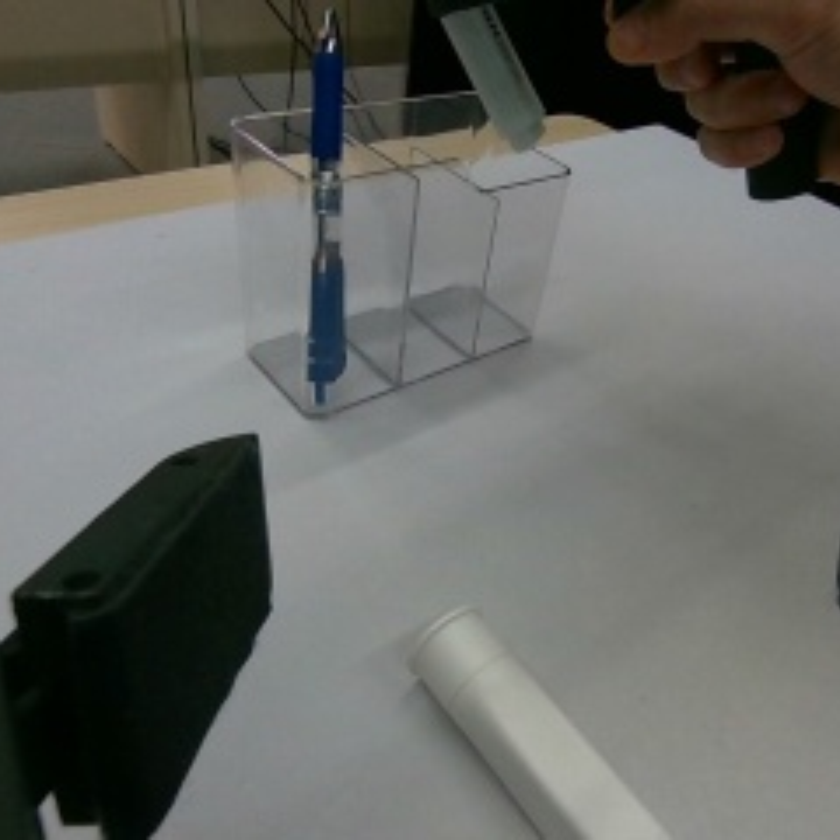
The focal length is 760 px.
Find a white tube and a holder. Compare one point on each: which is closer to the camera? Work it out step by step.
White tube: at (572, 796), depth ≈ 18.2 cm
Holder: at (453, 201), depth ≈ 28.2 cm
Compare the depths: 18.2 < 28.2
Answer: white tube
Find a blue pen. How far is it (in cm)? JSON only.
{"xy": [323, 330], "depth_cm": 28.1}
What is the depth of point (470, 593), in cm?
25.0
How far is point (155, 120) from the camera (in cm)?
168.6
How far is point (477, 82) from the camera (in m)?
0.274
